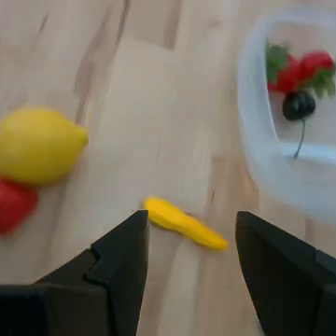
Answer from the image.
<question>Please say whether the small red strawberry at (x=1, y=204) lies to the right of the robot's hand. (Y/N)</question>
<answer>N</answer>
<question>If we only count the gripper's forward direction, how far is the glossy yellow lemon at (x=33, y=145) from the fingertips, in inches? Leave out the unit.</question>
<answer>2.9</answer>
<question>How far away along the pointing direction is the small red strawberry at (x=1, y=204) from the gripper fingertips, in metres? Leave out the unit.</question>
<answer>0.061</answer>
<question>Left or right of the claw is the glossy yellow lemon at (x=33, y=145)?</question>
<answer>left</answer>
